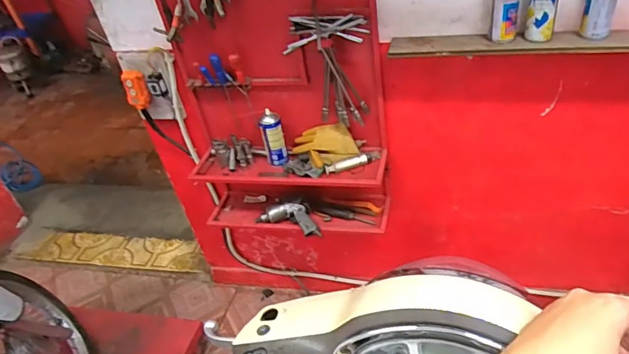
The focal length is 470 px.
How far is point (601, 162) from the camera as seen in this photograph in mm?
1281

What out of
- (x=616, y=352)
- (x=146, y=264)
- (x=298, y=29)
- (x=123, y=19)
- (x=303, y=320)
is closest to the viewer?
(x=616, y=352)

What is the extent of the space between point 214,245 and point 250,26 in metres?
0.924

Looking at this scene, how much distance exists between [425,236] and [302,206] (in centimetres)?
44.6

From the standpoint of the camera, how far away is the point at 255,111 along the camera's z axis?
1.401m

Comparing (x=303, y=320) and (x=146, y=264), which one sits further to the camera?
(x=146, y=264)

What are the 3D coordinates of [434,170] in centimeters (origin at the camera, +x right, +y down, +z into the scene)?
(37.8, -1.9, 142.6)

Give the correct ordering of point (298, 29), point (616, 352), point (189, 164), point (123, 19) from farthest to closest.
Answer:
point (189, 164)
point (123, 19)
point (298, 29)
point (616, 352)

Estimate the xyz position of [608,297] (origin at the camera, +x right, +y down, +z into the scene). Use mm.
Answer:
(233, 96, 352)

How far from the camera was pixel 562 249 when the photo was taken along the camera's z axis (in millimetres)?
1479

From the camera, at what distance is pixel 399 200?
4.920 ft

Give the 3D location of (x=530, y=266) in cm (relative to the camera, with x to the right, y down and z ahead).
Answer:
(74.6, 30.6, 155.0)

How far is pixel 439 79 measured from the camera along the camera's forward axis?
4.075 ft

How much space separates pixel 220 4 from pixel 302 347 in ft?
3.169

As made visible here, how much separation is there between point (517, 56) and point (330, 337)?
3.149 feet

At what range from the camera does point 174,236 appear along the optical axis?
2294 millimetres

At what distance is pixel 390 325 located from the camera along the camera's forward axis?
0.430 m

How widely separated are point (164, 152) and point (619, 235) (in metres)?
1.483

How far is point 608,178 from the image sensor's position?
4.249 feet

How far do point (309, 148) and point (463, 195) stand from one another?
0.518m

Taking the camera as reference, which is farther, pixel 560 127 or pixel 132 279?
pixel 132 279

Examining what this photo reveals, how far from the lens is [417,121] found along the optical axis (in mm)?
1329
